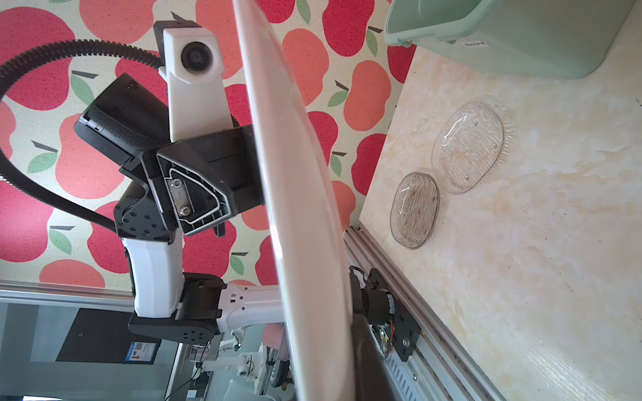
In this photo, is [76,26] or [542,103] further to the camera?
[76,26]

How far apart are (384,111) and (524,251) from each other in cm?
55.4

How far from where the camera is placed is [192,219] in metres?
0.215

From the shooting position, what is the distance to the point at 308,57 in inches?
27.56

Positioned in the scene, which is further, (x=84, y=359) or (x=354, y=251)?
(x=84, y=359)

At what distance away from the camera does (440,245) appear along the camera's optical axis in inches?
19.02

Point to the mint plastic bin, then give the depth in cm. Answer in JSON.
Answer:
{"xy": [539, 26], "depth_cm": 24.6}

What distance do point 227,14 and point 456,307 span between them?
0.743 metres

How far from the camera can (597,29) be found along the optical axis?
263 millimetres

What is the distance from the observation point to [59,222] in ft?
2.277

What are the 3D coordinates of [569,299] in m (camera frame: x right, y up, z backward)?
(0.272, -0.101, -0.288)

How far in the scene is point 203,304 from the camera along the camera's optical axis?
48.5cm

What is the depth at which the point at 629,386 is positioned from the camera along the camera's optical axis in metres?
0.238

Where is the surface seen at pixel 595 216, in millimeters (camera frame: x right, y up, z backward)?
(296, -16, -275)

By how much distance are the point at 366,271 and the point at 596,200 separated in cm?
49.8

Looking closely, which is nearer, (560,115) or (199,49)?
(199,49)

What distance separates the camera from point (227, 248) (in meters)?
0.807

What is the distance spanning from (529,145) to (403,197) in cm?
27.2
